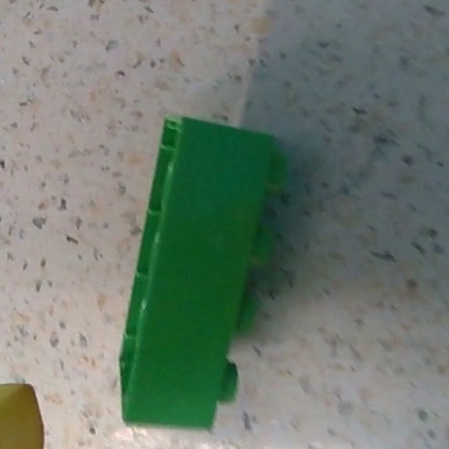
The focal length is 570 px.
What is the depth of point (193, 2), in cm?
14.4
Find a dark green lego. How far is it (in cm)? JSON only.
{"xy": [216, 171], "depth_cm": 11.1}
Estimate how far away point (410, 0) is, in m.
0.127
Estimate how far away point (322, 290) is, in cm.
13.7
